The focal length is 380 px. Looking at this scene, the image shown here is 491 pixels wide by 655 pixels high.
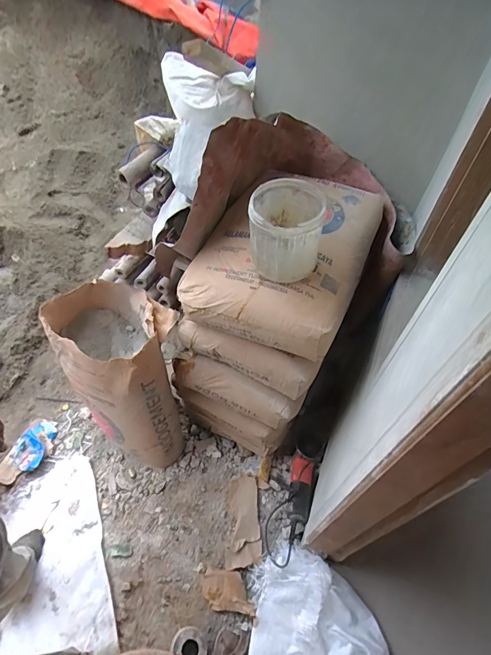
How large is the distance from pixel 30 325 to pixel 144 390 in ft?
2.902

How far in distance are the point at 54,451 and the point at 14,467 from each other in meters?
0.123

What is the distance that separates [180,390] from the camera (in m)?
1.151

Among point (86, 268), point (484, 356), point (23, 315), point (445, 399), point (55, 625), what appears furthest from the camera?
point (86, 268)

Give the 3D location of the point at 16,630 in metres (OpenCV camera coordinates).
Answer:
(-0.584, 0.773, 0.966)

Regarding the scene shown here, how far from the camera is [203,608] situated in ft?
3.273

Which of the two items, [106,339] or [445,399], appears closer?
[445,399]

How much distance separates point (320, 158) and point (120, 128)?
1.803m

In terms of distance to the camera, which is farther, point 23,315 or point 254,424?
point 23,315

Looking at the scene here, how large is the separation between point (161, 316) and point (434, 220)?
732mm

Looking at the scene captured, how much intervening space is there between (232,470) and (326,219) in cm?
82.6

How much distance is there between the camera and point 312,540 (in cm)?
96.7

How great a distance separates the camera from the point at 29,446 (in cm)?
129.2

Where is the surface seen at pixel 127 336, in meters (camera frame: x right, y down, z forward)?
(-0.349, 0.026, 1.114)

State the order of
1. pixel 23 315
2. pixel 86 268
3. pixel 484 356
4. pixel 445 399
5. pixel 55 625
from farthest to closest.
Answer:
pixel 86 268 > pixel 23 315 > pixel 55 625 > pixel 445 399 > pixel 484 356

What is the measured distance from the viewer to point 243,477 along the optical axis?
121.2 centimetres

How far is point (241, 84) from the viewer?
1059 millimetres

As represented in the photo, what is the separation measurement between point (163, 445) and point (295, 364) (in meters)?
0.540

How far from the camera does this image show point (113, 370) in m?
0.894

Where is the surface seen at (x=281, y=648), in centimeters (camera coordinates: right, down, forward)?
(8.9, 79.6, 93.8)

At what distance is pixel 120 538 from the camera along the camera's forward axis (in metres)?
1.088

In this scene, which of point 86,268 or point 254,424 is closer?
point 254,424

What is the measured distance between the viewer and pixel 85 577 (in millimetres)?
1024
